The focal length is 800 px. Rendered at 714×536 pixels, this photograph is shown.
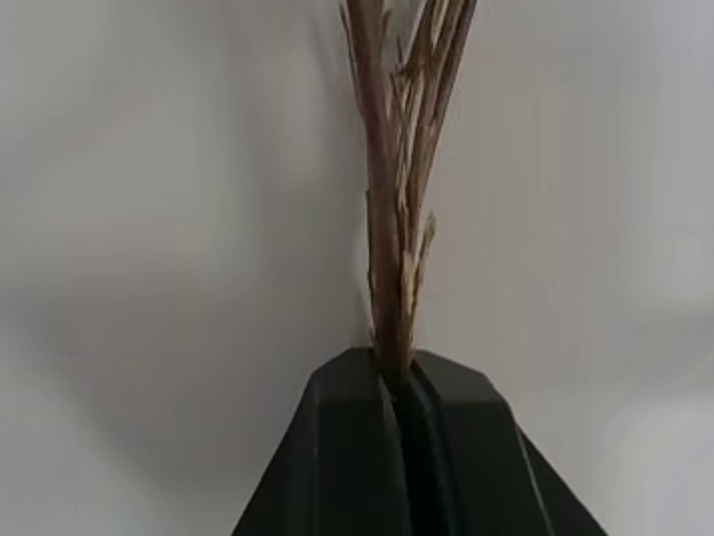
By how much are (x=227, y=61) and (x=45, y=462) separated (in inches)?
2.40

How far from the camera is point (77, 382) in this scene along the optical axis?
0.106 meters

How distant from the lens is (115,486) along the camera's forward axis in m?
0.110

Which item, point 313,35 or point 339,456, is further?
point 313,35

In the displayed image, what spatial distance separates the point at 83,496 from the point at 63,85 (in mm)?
57

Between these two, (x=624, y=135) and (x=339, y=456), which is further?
(x=624, y=135)

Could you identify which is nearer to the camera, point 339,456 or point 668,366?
point 339,456

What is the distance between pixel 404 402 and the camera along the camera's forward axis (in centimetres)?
8.2

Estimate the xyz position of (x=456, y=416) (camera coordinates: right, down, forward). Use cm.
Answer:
(0.9, 1.4, 7.4)

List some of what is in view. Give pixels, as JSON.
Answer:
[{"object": "sparse yellow-orange bouquet", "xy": [398, 99]}]

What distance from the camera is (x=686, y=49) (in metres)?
0.112

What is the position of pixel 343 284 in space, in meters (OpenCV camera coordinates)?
(-0.002, 0.002, 0.107)

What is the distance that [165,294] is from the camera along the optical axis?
0.107 meters

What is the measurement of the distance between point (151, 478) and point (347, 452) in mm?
52

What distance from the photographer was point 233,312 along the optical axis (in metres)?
0.107

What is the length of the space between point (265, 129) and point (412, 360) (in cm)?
3.8

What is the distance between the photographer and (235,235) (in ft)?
0.350

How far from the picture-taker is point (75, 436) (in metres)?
0.109
